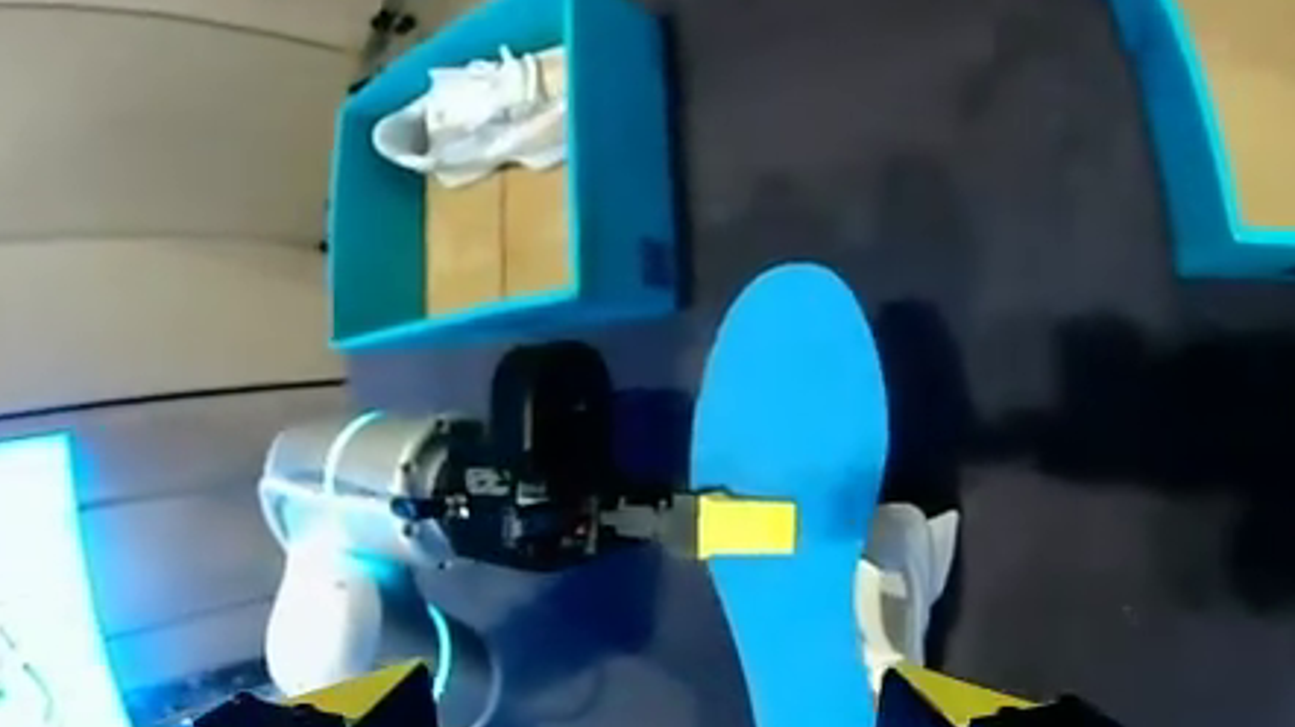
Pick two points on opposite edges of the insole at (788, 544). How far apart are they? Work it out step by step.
True size ≈ 7.0 cm
Edges: (697, 548), (864, 542)
Apparent size = √((864 − 697)² + (548 − 542)²) = 167 px
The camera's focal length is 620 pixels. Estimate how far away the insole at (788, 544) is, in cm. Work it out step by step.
Depth = focal length × true size ÷ apparent size = 620 × 7.0 ÷ 167 = 26.0 cm
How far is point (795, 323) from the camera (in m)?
0.264
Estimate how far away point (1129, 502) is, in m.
0.348
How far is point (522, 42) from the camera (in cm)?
48.5
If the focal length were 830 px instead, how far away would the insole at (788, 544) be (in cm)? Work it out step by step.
Depth = focal length × true size ÷ apparent size = 830 × 7.0 ÷ 167 = 34.8 cm
